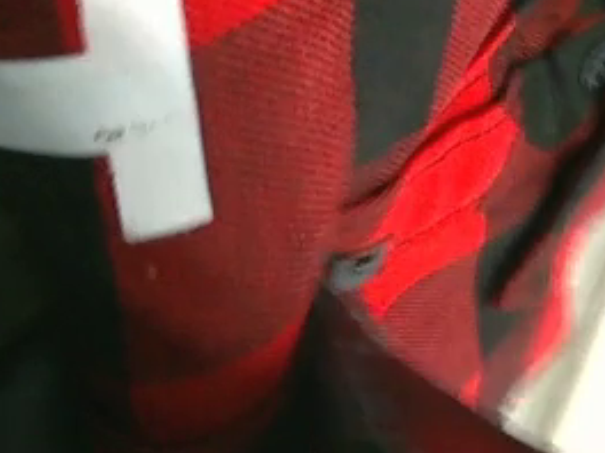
1. Camera distance of pixel [262, 449]?
5.0 inches
2. How far does the camera sit from pixel [310, 163]?
4.2 inches
3. If I'm looking through this camera, how far away is pixel [145, 76]?
3.5 inches
4. Do you think pixel [395, 211] or pixel [260, 248] is closer to the camera?
pixel [260, 248]
